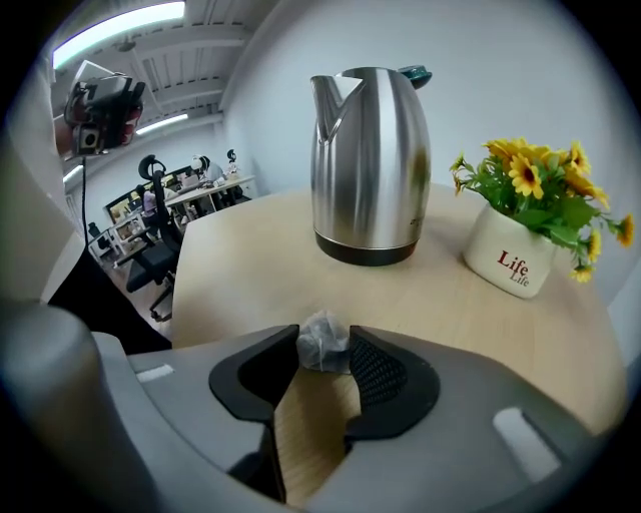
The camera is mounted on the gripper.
- From where this photo was taken, how far away is the point at <359, 186>? Roughly is fine. Reply in plain English.
- I'd say 133 mm.
- How far into the scene is the steel teapot near <371, 161>, counting from the camera? Roughly is fine. Reply in plain English.
- Looks like 118 mm.
- At what distance from the camera does the point at <392, 120> appear? Roughly is fine. Reply in plain English.
- 99 mm from the camera.
- Is the point at <428, 143> out past 87 mm from the camera? Write 1 for yes and 0 for no.
- 1
